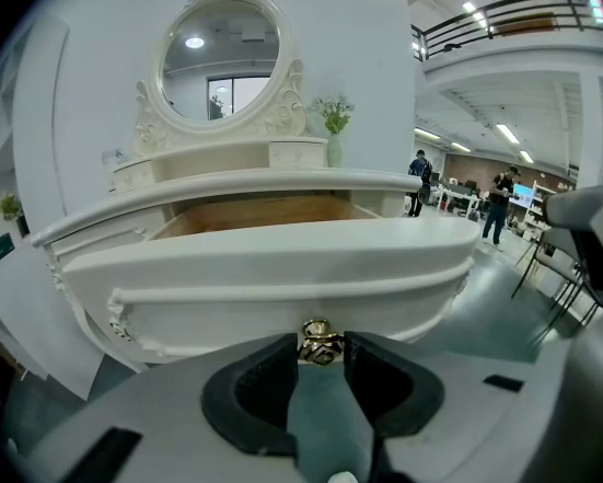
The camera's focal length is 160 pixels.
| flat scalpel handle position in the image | not in frame |
| small plant position in the image | <333, 118> |
| pixel of the brass handle | <320, 344> |
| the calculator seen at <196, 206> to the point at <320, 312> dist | not found |
